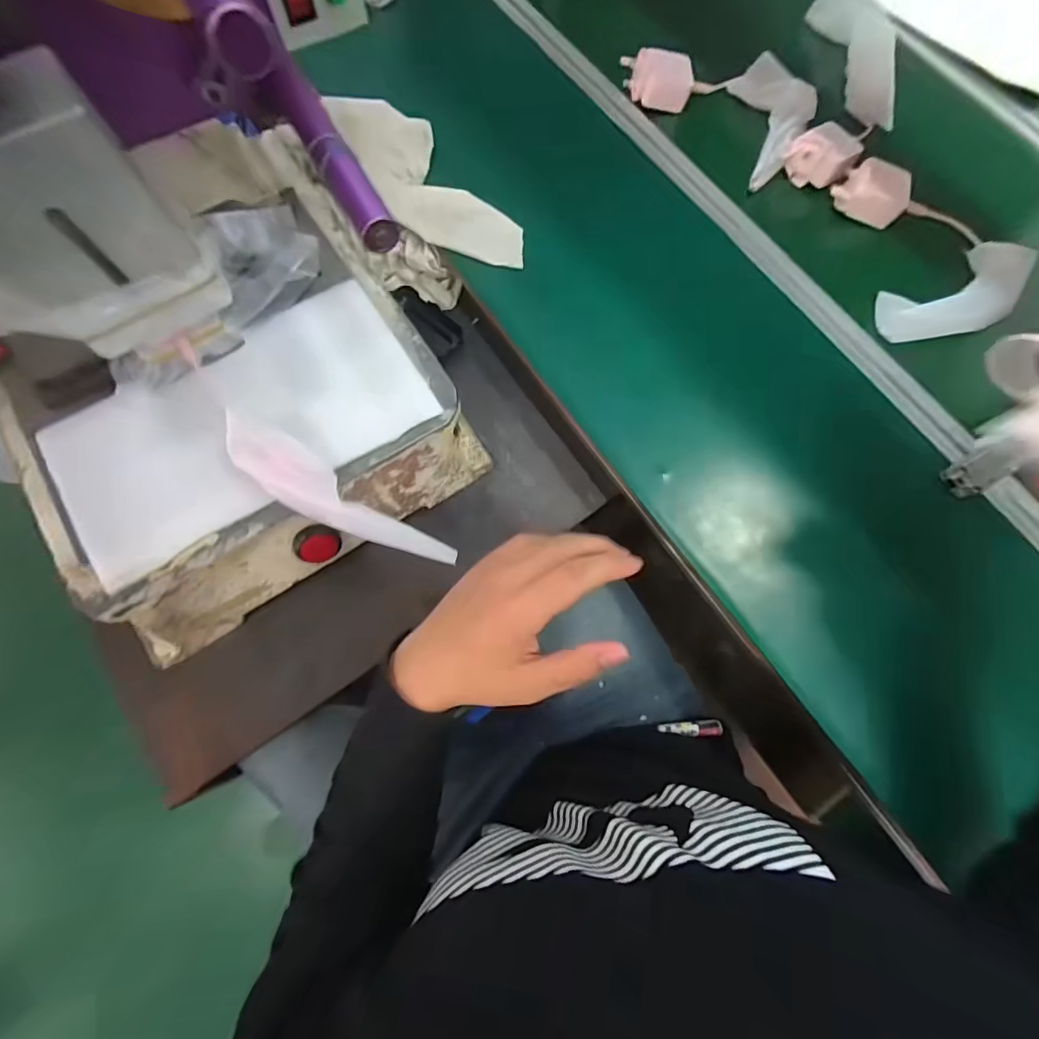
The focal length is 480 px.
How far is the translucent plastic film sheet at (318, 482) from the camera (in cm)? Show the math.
Opposite edges: (230, 411), (452, 565)
True span: about 24.2 cm
Span in pixels = sqrt((452 - 230)^2 + (565 - 411)^2) = 270 px
Depth = focal length * true span / span in pixels = 480 * 24.2 / 270 = 43.0 cm
